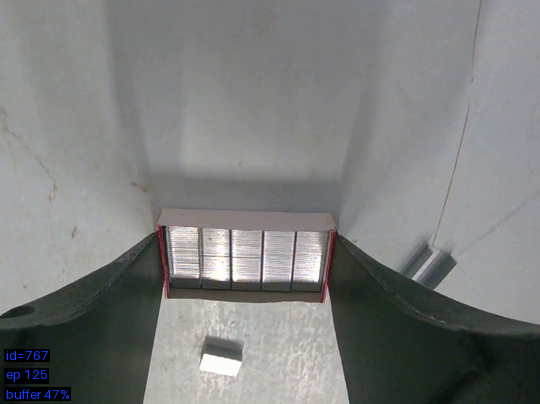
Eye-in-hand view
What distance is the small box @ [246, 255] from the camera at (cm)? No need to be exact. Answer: approximately 14 centimeters
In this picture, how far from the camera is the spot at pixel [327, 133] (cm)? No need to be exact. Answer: approximately 13 centimeters
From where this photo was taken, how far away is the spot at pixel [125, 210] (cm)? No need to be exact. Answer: approximately 14 centimeters
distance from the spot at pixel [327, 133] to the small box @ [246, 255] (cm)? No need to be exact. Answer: approximately 6 centimeters
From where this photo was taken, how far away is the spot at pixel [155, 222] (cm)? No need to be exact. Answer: approximately 15 centimeters
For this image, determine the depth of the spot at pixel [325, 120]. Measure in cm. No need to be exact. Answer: approximately 13 centimeters
